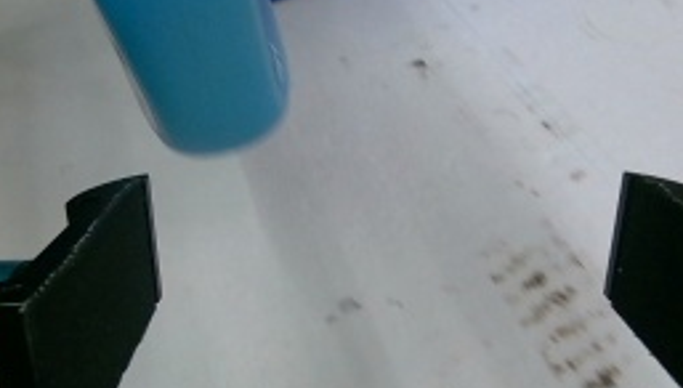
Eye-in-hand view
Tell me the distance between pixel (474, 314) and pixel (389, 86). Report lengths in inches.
Around 5.2 inches.

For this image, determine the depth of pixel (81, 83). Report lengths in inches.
Around 12.9 inches.

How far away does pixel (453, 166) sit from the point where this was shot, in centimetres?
Around 28.5 centimetres.

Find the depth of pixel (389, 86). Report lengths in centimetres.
Around 31.4 centimetres.

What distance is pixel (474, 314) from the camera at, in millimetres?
Around 246 millimetres.

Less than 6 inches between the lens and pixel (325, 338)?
No.

